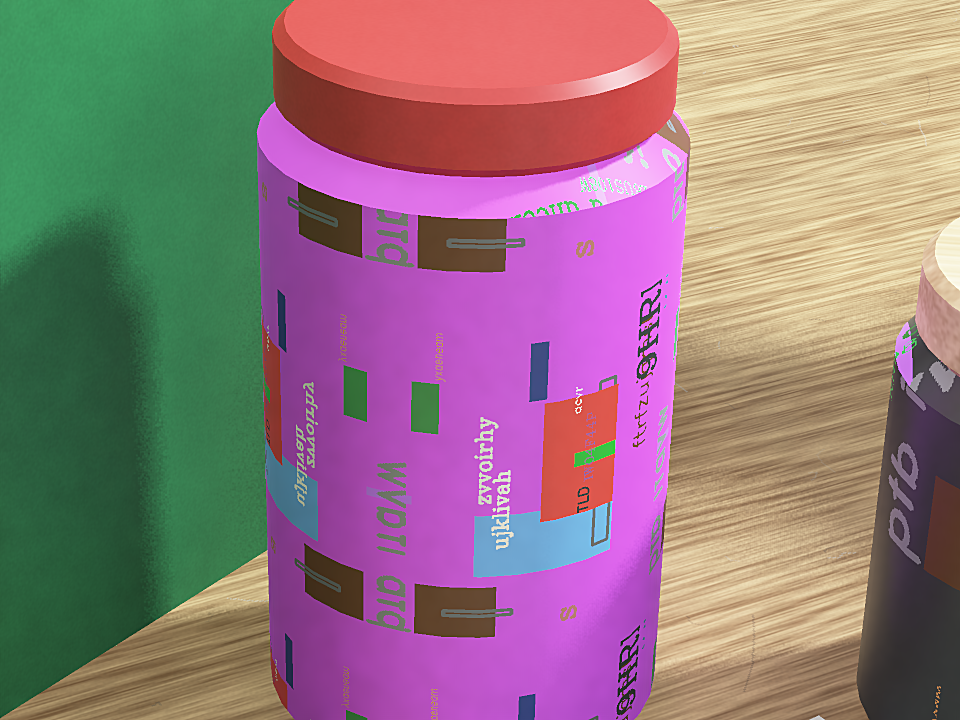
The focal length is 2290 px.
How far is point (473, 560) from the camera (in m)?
0.391
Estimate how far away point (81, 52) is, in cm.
40.0
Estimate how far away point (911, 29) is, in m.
0.798
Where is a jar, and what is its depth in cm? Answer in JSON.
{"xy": [469, 354], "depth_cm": 37.2}
